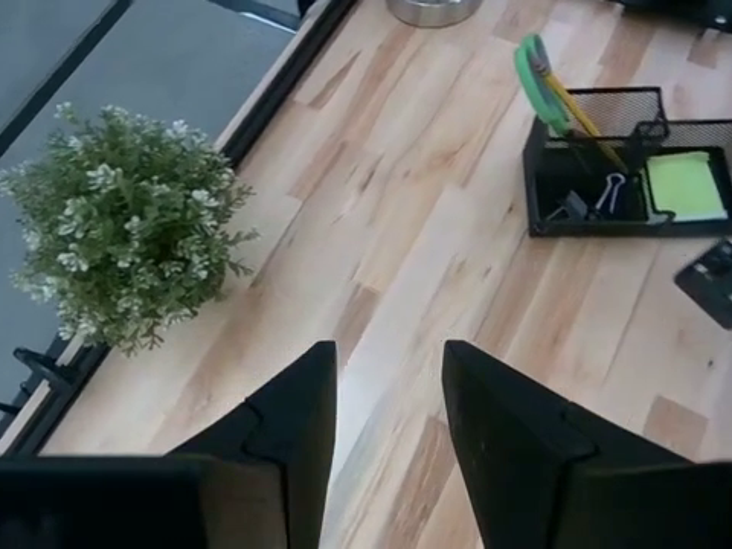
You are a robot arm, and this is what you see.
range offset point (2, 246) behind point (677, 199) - 103.3 cm
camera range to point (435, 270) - 51.4 cm
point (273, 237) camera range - 54.0 cm
